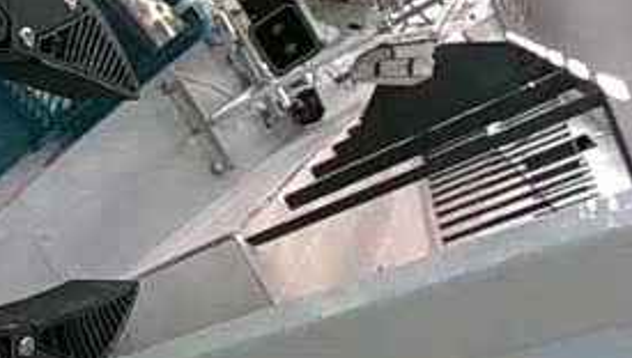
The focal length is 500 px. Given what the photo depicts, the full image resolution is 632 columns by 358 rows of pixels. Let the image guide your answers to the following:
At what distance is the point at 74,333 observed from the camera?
0.439 ft

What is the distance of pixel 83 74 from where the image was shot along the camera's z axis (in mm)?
149

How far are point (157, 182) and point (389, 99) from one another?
137.3 centimetres

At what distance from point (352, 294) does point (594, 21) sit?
20.029 feet

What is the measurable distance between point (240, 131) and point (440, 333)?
244.0 centimetres

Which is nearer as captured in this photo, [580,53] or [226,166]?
[226,166]

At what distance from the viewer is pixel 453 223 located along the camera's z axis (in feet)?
13.589

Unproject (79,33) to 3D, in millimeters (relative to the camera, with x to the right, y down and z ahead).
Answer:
(-71, -44, 147)

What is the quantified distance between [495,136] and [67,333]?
959 millimetres

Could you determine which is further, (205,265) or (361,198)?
(205,265)

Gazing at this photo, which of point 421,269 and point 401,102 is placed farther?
point 401,102

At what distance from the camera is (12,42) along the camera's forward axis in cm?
12.2

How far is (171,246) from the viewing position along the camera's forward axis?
4.549 ft

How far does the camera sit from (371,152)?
199.2 centimetres

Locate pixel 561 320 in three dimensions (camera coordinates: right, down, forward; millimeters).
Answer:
(117, 68, 240)

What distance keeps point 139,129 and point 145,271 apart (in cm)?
81.4

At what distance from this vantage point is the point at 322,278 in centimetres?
150.7

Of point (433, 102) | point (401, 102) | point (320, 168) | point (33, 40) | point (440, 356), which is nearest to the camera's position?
point (33, 40)

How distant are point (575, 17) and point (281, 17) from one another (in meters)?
6.259

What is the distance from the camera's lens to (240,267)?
1198 mm

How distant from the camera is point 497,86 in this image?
2.008 metres

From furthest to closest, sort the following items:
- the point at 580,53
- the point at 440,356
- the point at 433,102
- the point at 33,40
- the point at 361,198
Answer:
the point at 580,53 → the point at 433,102 → the point at 361,198 → the point at 440,356 → the point at 33,40

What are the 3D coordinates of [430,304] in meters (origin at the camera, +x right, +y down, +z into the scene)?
(0.059, 0.065, 0.257)
